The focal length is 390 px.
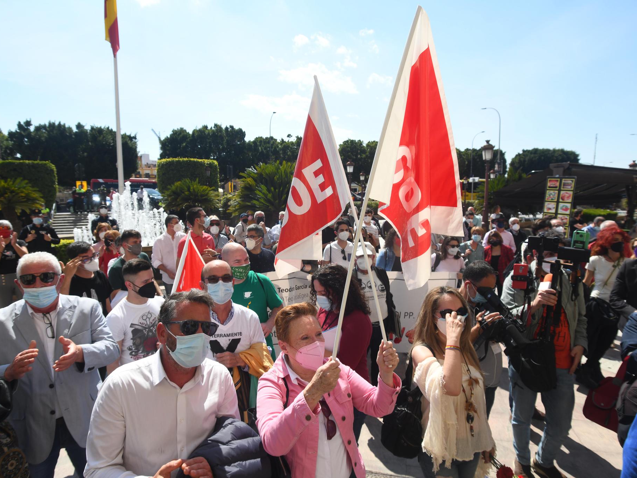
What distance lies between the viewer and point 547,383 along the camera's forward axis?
2948 mm

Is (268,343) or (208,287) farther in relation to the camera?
(268,343)

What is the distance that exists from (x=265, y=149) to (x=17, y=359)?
6790 centimetres

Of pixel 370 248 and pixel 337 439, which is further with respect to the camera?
pixel 370 248

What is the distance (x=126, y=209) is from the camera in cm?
1839

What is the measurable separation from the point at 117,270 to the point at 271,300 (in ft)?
6.21

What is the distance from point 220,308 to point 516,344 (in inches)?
85.0

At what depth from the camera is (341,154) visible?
6496 cm

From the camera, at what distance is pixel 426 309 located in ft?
8.31

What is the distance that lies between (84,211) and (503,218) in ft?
88.5

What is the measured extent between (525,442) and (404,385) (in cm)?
151

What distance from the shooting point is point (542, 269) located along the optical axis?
333 cm

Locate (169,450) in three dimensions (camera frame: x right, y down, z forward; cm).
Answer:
(-66, 94, 174)

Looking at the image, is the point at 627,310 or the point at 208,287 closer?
the point at 208,287

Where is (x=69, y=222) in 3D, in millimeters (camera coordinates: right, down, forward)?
(-15594, -1002, 24336)

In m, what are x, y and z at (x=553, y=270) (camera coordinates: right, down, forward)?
(1.83, 0.24, 3.11)

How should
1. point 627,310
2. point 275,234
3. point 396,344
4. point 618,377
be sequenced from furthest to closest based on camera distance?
point 275,234 > point 396,344 > point 627,310 > point 618,377

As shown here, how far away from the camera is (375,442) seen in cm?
375

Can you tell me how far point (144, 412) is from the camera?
5.62ft

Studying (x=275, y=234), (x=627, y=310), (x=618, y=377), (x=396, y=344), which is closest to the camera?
(x=618, y=377)

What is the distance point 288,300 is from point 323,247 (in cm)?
414

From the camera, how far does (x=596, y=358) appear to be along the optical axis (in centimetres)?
415

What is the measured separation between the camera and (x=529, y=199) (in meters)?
19.6
